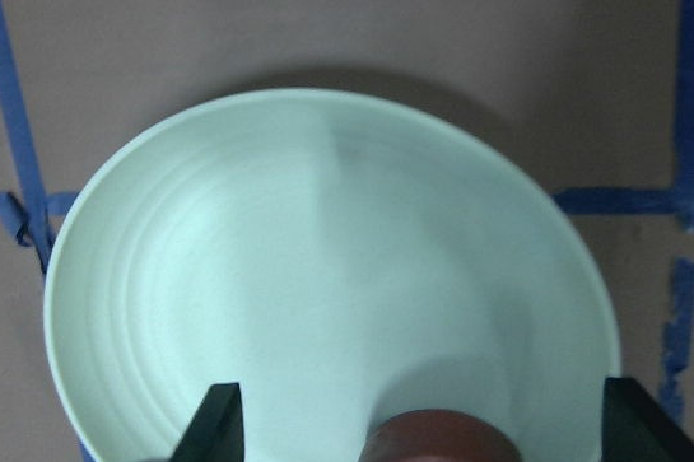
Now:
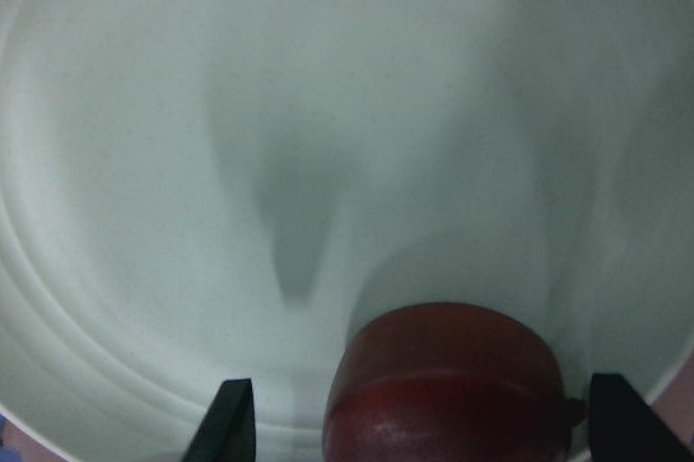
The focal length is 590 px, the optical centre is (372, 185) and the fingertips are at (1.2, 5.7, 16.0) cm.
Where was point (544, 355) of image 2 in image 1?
[509, 450]
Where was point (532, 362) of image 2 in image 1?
[499, 455]
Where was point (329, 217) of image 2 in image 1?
[352, 346]
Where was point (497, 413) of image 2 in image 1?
out of view
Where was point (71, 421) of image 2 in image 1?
out of view
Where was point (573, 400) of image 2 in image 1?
out of view
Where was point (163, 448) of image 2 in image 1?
out of view
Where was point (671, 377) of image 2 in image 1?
out of view
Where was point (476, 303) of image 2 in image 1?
[460, 410]
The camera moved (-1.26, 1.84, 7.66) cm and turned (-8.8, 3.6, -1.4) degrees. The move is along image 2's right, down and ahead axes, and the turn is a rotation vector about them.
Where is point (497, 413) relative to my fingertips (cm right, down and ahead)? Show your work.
In image 1: out of view, so can't triangulate
Estimated depth ≈ 14.2 cm
Right of the camera = (x − centre x) × depth ÷ focal length = (497 − 372) × 14.2 ÷ 590 = 3.0 cm
Down from the camera = (y − centre y) × depth ÷ focal length = (413 − 185) × 14.2 ÷ 590 = 5.5 cm
Offset = (right, down, depth) − fingertips = (3.0, 5.5, 14.2) − (1.2, 5.7, 16.0) = (1.8, -0.2, -1.8) cm
Between the fingers? yes
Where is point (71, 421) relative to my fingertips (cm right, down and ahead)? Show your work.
In image 1: out of view, so can't triangulate
Estimated depth ≈ 17.1 cm
Right of the camera = (x − centre x) × depth ÷ focal length = (71 − 372) × 17.1 ÷ 590 = -8.7 cm
Down from the camera = (y − centre y) × depth ÷ focal length = (421 − 185) × 17.1 ÷ 590 = 6.8 cm
Offset = (right, down, depth) − fingertips = (-8.7, 6.8, 17.1) − (1.2, 5.7, 16.0) = (-9.9, 1.1, 1.1) cm
Between the fingers? no
